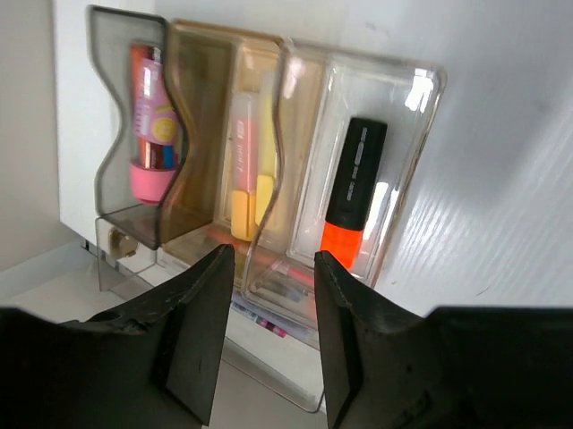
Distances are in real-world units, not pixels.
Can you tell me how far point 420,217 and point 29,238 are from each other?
0.45 metres

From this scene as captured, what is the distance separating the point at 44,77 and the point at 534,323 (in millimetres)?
463

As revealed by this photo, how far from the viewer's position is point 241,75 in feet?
0.87

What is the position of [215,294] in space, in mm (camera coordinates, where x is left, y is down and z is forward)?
(24, 26, 117)

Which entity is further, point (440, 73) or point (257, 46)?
point (257, 46)

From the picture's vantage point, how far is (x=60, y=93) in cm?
37.9

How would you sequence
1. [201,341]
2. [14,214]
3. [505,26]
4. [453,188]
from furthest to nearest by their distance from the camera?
[14,214], [453,188], [505,26], [201,341]

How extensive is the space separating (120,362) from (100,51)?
26.8 cm

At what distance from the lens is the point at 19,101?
357 millimetres

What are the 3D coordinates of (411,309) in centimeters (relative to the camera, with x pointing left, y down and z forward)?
(-9.1, 6.7, 25.7)

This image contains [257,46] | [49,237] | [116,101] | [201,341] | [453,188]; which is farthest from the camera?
[49,237]

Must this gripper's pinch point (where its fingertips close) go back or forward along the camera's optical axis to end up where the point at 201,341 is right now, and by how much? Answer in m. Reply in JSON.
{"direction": "back", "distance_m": 0.050}

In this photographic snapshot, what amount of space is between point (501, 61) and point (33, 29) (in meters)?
0.41

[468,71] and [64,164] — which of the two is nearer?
[468,71]

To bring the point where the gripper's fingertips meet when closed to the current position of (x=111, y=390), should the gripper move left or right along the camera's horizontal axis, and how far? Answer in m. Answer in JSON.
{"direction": "left", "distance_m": 0.022}

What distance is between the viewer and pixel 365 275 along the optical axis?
26.5cm

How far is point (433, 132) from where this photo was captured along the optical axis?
0.707ft

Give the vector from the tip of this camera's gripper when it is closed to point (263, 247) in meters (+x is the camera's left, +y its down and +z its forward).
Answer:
(0.013, 0.007, 0.138)

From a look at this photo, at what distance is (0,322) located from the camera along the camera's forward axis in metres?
0.04

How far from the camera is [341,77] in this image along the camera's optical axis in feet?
0.76

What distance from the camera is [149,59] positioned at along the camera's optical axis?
0.24 metres

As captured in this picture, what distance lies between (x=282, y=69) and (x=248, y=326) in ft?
0.81

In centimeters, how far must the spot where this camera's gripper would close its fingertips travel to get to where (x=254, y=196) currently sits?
13.1

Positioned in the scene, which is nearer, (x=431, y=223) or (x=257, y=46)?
(x=431, y=223)

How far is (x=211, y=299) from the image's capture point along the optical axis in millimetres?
111

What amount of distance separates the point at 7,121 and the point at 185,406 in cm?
40.3

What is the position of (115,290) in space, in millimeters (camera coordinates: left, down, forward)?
(219, 93, 446)
